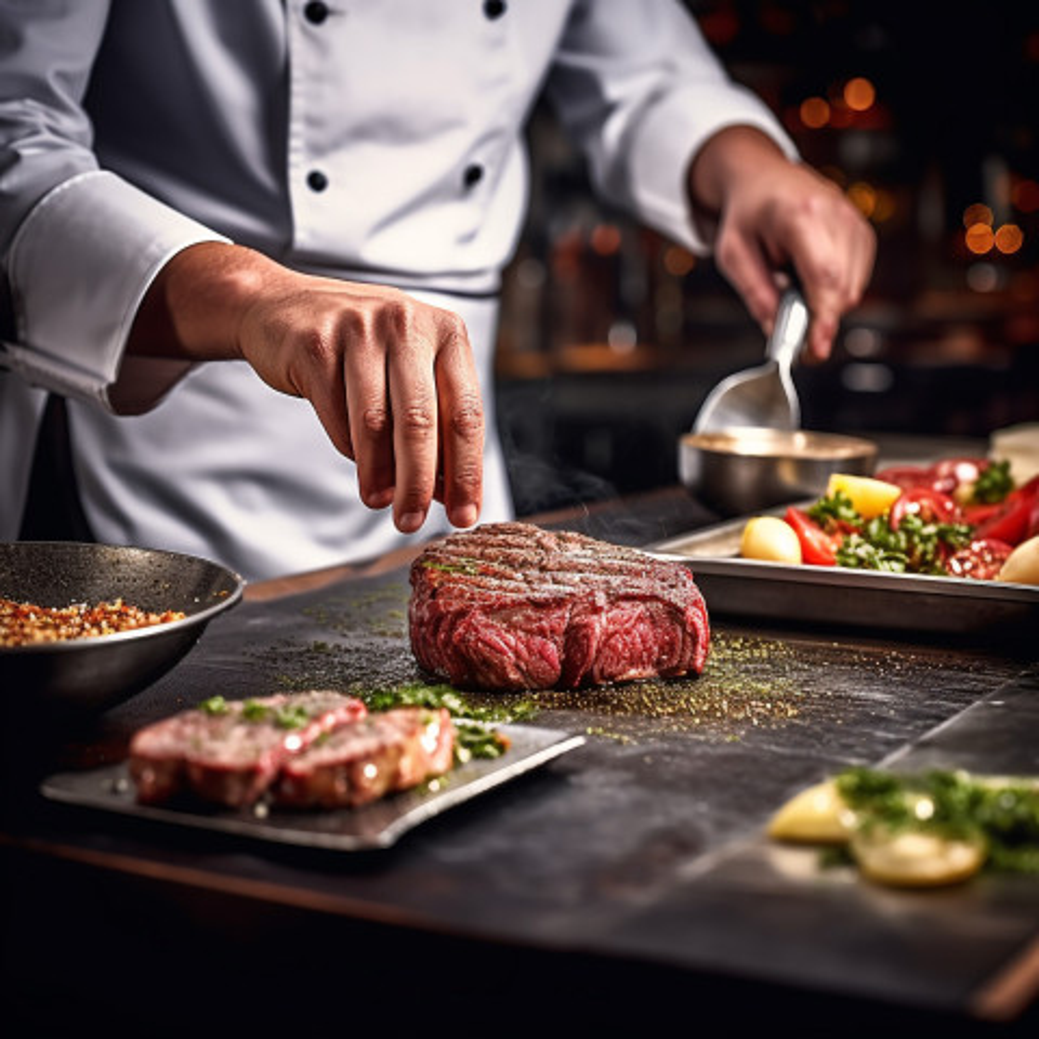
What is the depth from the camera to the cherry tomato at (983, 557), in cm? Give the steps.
Edges: (950, 556), (1005, 563)
Real size across the line of sight ≈ 7.5 cm
Apparent size = sqrt((1005 - 950)^2 + (563 - 556)^2) = 55 px
Focal length ≈ 1530 px
Distance from the camera = focal length * real size / apparent size = 1530 * 7.5 / 55 = 208.6 cm
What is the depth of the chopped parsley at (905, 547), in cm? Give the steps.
Edges: (842, 540), (967, 545)
Real size across the line of sight ≈ 17.2 cm
Apparent size = sqrt((967 - 842)^2 + (545 - 540)^2) = 125 px
Distance from the camera = focal length * real size / apparent size = 1530 * 17.2 / 125 = 210.5 cm
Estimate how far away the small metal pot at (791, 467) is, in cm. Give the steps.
Edges: (678, 472), (873, 472)
Real size across the line of sight ≈ 32.9 cm
Apparent size = 873 - 678 = 195 px
Distance from the camera = focal length * real size / apparent size = 1530 * 32.9 / 195 = 258.1 cm
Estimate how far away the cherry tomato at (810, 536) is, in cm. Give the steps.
Edges: (795, 507), (820, 565)
Real size across the line of sight ≈ 8.8 cm
Apparent size = sqrt((820 - 795)^2 + (565 - 507)^2) = 63 px
Distance from the camera = focal length * real size / apparent size = 1530 * 8.8 / 63 = 213.7 cm
